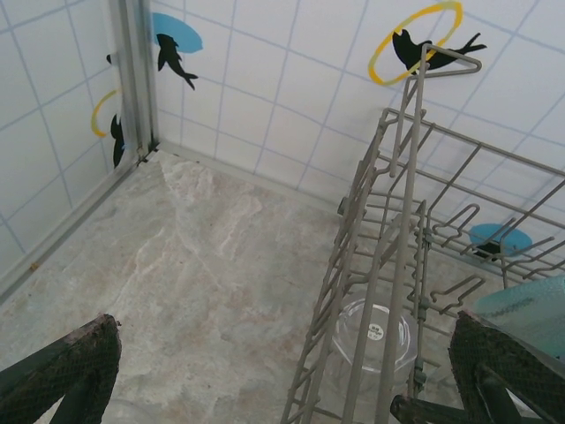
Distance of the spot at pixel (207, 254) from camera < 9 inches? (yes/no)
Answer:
No
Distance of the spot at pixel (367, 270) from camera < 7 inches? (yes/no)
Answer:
No
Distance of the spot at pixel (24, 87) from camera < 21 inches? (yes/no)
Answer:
Yes
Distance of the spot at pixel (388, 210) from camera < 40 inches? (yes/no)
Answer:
Yes
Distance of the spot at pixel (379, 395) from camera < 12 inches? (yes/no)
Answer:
Yes
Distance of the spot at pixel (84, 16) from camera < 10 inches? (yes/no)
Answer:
No
